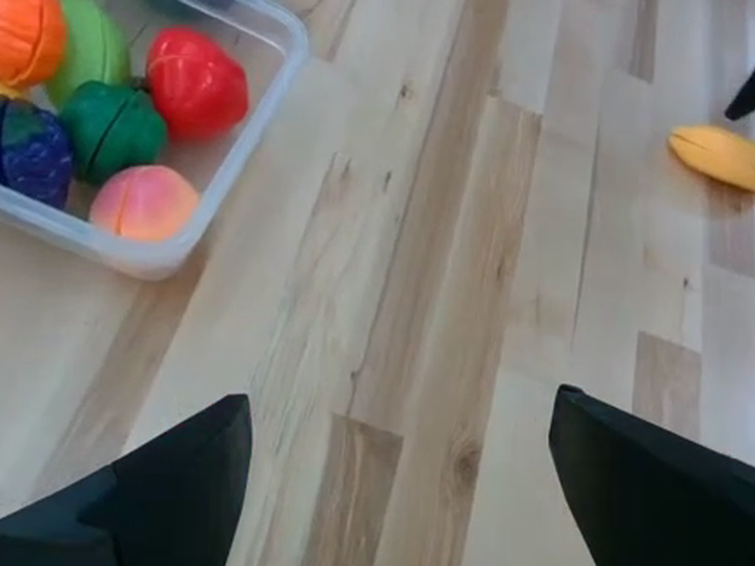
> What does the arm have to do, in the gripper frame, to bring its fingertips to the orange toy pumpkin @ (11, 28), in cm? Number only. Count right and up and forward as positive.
(-16.5, 9.3, 18.9)
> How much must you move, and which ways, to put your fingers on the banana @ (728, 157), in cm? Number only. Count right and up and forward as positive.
(26.4, 2.8, 32.0)
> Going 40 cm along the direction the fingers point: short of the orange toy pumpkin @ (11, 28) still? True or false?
False.
